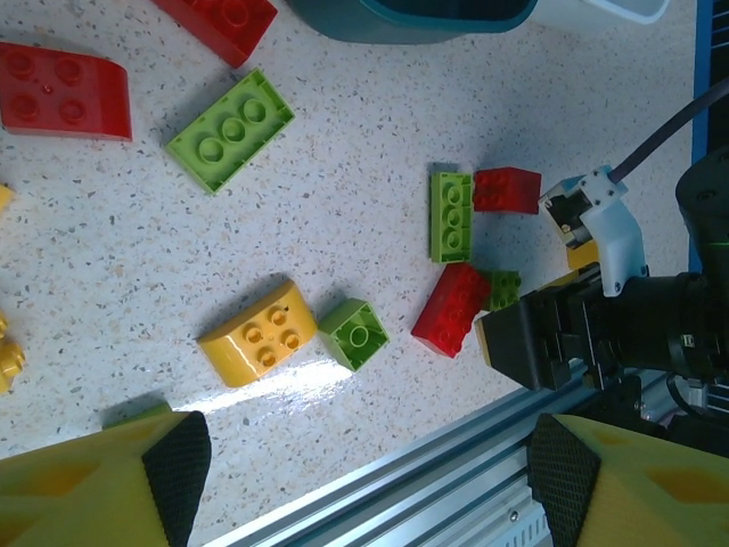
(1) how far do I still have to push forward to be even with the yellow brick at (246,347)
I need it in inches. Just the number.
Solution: 4.8
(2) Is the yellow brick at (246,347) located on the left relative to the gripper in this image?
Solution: Yes
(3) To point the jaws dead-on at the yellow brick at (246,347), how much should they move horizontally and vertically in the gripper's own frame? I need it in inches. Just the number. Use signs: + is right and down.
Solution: (-2.6, 2.7)
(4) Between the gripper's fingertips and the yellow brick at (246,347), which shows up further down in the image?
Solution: The gripper's fingertips
